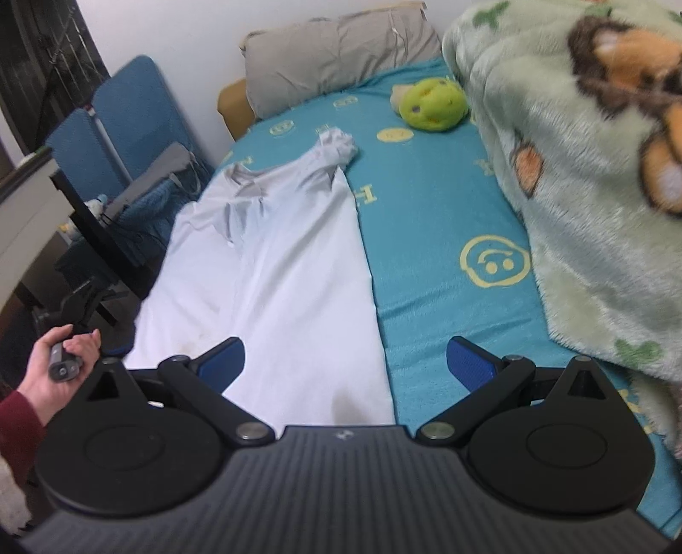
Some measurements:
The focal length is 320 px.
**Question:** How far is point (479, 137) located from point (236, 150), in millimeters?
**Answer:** 696mm

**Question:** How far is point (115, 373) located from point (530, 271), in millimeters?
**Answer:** 306mm

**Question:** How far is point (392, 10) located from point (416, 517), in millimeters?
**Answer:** 1232mm

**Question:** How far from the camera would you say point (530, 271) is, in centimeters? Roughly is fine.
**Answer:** 26cm

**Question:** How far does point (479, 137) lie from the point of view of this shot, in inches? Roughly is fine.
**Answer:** 19in

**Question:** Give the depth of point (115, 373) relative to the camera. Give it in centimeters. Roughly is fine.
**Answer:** 6cm

